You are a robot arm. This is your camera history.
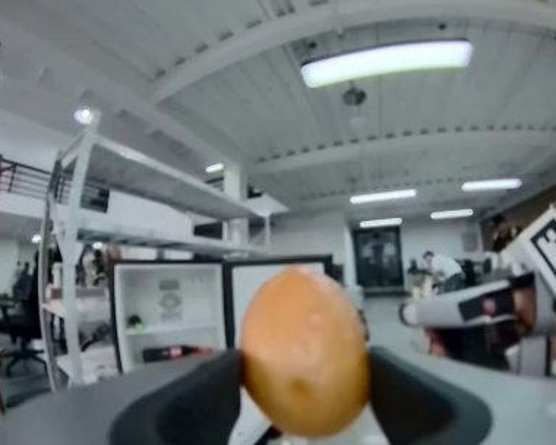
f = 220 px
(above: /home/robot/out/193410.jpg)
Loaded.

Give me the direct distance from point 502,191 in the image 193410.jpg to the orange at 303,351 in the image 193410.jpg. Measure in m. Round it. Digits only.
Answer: 6.9
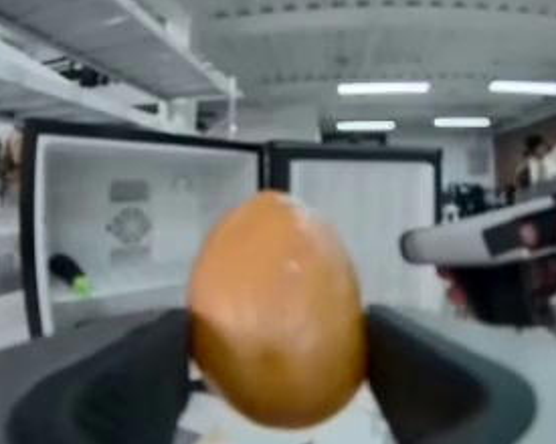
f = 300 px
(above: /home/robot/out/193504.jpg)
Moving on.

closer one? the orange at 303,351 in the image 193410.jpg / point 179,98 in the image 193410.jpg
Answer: orange at 303,351 in the image 193410.jpg
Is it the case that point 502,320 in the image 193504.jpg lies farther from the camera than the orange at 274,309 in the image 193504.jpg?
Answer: yes
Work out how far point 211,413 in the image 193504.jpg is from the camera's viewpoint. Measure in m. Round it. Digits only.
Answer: 0.5
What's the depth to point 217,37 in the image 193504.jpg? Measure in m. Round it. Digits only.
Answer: 2.7
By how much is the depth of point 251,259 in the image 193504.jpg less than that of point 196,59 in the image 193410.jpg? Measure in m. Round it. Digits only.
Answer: 1.4
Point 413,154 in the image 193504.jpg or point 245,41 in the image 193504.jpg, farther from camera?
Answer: point 245,41 in the image 193504.jpg
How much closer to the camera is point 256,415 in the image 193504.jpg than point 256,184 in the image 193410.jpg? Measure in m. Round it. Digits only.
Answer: 3.6
